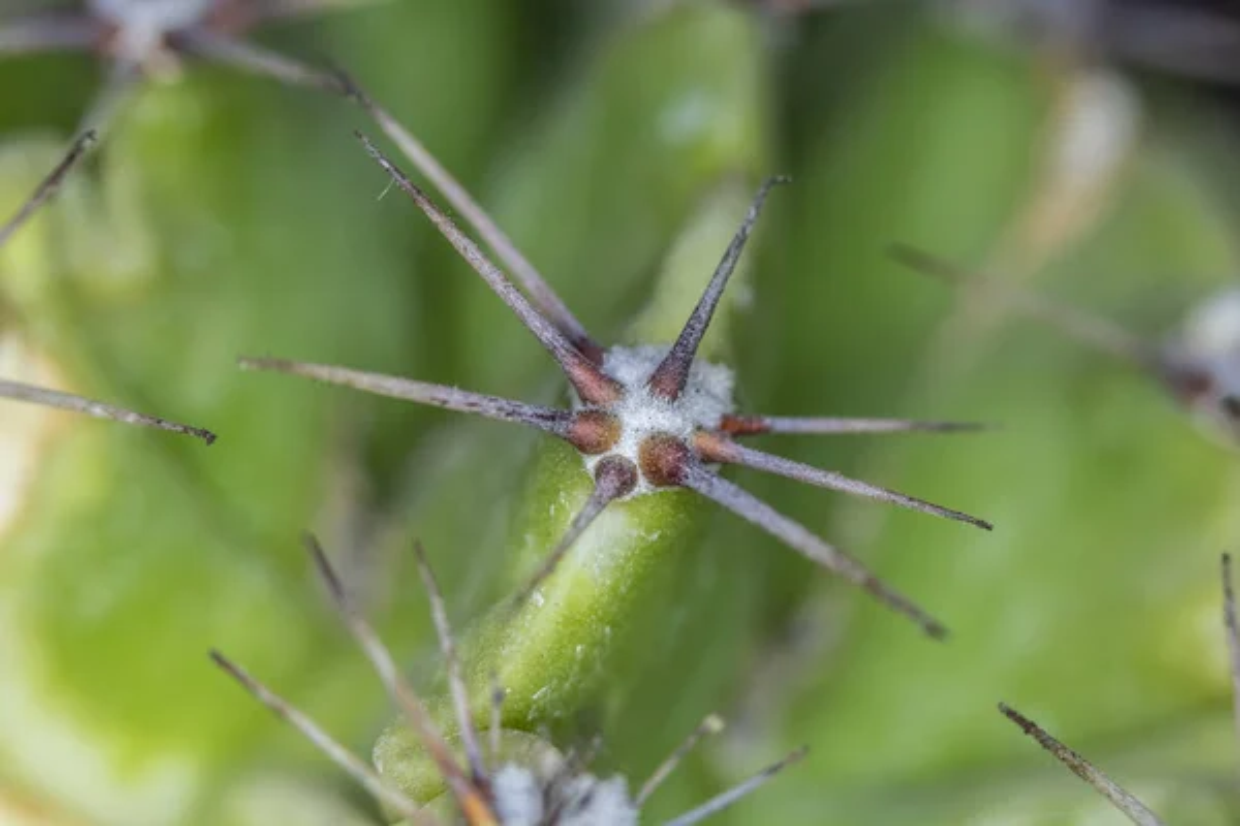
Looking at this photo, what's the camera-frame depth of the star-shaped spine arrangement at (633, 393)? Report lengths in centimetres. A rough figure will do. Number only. 8
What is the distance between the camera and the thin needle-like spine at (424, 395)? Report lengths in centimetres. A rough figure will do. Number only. 7
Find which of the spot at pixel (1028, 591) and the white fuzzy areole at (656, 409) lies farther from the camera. spot at pixel (1028, 591)
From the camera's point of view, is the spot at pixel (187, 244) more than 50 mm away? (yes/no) Yes
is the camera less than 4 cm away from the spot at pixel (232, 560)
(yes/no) No
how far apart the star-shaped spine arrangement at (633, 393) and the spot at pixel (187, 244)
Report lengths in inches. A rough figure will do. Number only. 1
